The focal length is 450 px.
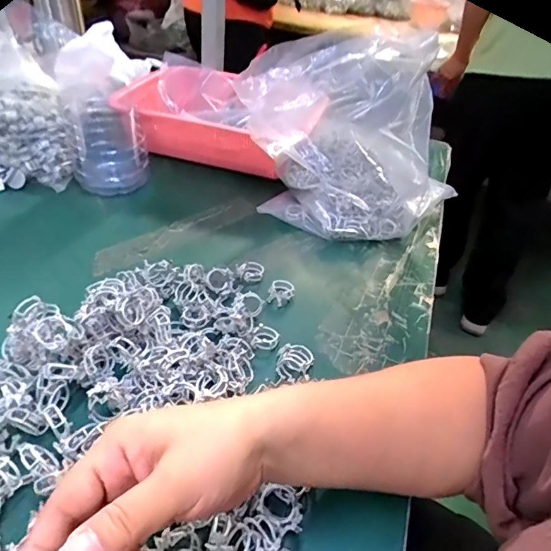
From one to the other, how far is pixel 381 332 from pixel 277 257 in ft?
0.488

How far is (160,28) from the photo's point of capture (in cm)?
169.7

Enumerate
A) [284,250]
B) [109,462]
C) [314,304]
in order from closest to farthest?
[109,462]
[314,304]
[284,250]

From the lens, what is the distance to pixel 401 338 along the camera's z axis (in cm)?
44.3

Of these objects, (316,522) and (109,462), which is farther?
(316,522)

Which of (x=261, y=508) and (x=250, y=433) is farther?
(x=261, y=508)

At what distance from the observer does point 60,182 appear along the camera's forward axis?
59.9 centimetres

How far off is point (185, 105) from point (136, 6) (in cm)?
122.8

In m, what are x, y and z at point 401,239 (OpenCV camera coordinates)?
(0.161, -0.046, 0.570)

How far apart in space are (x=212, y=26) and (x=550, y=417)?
0.699m

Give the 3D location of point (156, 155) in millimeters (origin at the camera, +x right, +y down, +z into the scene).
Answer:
(-176, -178, 659)

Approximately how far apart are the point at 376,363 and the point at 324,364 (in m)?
0.051

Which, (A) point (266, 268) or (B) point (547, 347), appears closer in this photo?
(B) point (547, 347)

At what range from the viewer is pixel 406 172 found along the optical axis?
0.546 metres

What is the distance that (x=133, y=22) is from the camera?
164.5cm

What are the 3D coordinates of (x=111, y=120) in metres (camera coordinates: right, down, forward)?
(-0.217, -0.205, 0.590)

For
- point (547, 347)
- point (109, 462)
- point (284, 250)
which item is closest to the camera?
point (109, 462)

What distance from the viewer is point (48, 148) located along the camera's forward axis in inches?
23.16

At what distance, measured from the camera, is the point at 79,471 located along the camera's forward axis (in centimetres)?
20.9

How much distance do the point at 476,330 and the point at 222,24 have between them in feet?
3.938

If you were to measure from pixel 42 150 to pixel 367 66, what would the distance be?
0.422 m

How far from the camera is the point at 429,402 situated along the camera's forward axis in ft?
0.959

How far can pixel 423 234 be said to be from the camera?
58.5 centimetres
